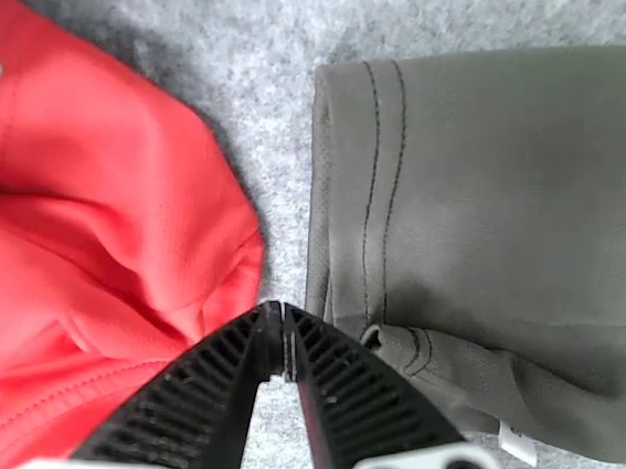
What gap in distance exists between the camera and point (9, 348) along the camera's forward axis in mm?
112

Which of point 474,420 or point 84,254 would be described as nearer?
point 84,254

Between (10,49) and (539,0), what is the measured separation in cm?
13.0

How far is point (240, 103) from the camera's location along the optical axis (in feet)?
0.461

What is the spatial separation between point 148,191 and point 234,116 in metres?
0.033

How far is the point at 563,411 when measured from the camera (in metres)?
0.183

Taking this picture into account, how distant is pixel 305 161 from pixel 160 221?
4.7cm

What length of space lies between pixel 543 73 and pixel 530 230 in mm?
50

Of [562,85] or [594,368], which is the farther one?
[594,368]

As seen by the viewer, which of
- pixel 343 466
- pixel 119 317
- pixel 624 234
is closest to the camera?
pixel 343 466

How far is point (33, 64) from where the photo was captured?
11.8 centimetres

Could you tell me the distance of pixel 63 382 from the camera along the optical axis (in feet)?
0.545

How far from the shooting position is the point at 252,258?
0.158 meters

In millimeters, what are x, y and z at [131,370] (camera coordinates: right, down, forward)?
(-61, 46, 169)

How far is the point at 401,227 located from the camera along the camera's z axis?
0.516 ft

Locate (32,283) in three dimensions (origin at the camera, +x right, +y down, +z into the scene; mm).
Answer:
(-64, 11, 114)

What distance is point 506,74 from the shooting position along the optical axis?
132 mm
